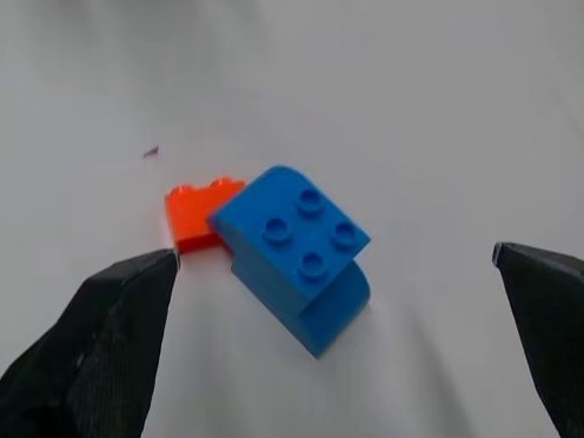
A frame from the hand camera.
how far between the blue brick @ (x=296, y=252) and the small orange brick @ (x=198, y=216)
Approx. 0.047 metres.
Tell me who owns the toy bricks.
Can't tell from the photo.
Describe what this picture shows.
A blue studded toy brick with curved ends and a red-orange brick partly behind it sit on a pale surface, between two dark gripper fingers.
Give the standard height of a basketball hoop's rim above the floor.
10 feet (about 3.05 m)
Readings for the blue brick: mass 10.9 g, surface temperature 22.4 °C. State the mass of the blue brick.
10.9 g
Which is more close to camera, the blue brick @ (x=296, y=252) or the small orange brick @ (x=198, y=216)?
The blue brick.
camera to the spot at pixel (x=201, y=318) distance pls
Approx. 0.171 metres.
